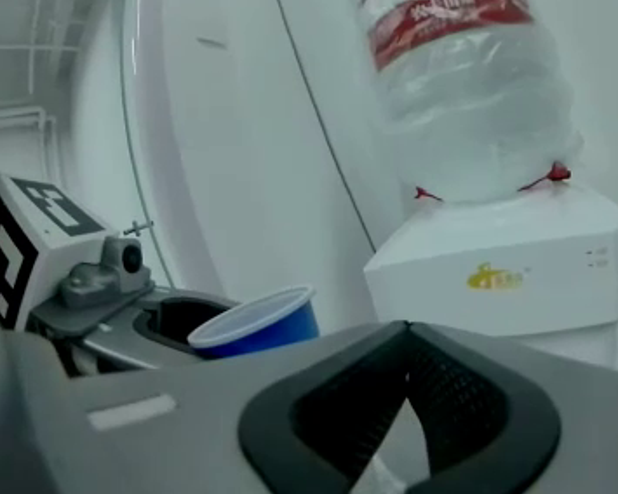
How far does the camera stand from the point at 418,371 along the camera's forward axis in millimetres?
94

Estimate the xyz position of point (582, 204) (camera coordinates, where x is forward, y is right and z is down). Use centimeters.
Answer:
(17.1, 27.6, -3.3)

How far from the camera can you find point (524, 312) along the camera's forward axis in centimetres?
19.7

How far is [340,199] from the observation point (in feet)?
1.959

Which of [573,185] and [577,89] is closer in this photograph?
[573,185]

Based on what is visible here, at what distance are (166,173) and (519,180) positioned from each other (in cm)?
65.8

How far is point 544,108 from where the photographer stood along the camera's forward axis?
6.42 inches

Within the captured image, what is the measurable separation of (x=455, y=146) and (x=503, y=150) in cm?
5.2

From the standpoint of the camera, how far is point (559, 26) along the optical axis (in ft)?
0.659

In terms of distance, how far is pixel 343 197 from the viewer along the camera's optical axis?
589 millimetres

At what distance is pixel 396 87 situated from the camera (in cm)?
23.8

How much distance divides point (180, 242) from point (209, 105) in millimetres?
341

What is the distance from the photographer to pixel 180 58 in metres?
0.571

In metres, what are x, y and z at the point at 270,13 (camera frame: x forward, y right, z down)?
(0.541, -0.147, -0.574)

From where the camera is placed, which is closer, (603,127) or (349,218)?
(603,127)

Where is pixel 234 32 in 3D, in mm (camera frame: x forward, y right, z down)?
(638, -264, -588)

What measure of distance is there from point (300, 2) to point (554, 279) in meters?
0.732

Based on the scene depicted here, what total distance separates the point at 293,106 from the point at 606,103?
2.161 feet

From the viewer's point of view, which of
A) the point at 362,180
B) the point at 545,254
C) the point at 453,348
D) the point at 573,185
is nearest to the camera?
the point at 453,348

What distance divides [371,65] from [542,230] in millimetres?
274

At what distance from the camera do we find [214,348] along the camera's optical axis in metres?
0.127

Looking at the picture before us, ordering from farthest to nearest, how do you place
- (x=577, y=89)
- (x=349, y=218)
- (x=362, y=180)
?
(x=349, y=218) > (x=362, y=180) > (x=577, y=89)

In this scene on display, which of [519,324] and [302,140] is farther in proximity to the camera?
[302,140]
